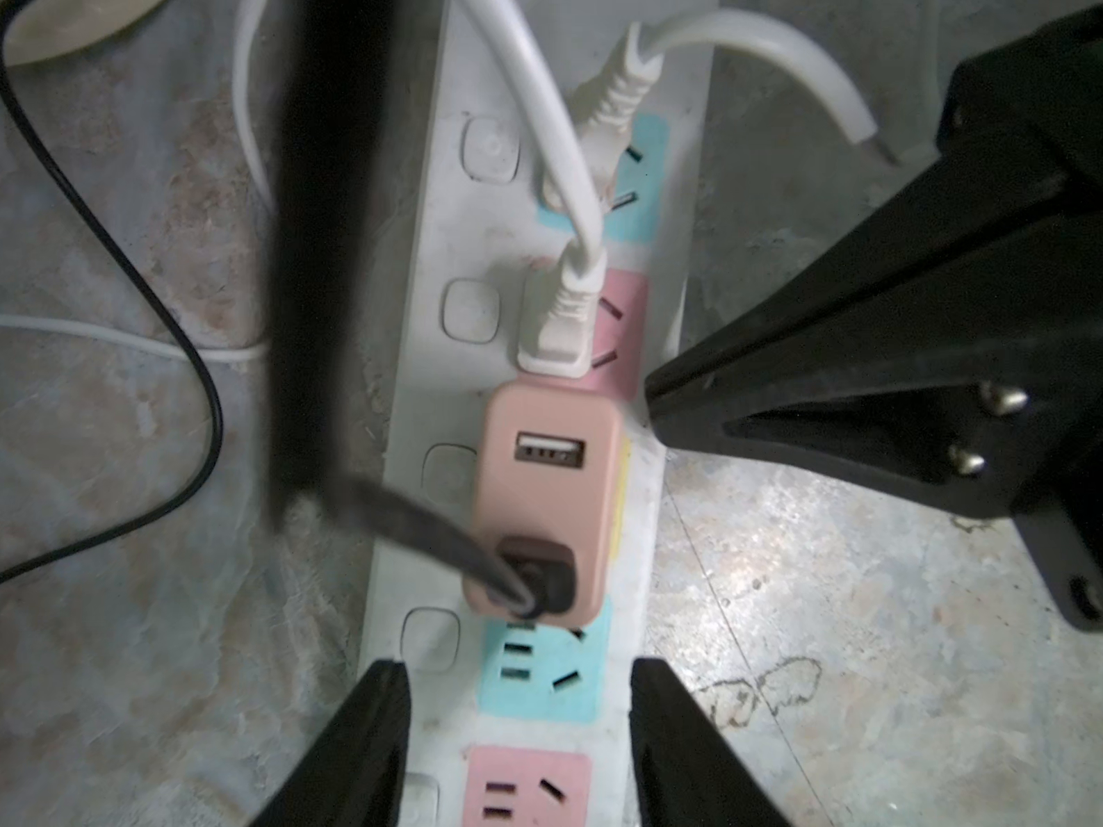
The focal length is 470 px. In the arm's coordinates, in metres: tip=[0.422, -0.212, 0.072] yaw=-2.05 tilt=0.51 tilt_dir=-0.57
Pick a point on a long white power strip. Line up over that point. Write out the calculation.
Long white power strip: pixel (506, 727)
Going straight down, the gripper lands at: (514, 617)
Offset right in the picture ≈ -0.003 m
Offset up in the picture ≈ -0.027 m
Picture right, in the arm's axes = (cos(yaw), sin(yaw)) = (cos(-2.05), sin(-2.05)) = (-0.461, -0.887)
Picture up, in the arm's axes = (-sin(yaw), cos(yaw)) = (0.887, -0.461)
Move = offset right × picture right + offset up × picture up = -0.003 × (-0.461, -0.887) + (-0.027) × (0.887, -0.461) = (-0.023, 0.015) m
Goal = tip + move = (0.422, -0.212) + (-0.023, 0.015) = (0.399, -0.197) m
Distance to move = √((-0.023)² + 0.015²) = 0.027 m
Lined up before the move (within 0.02 m)? 0.027 ≥ 0.02, so no
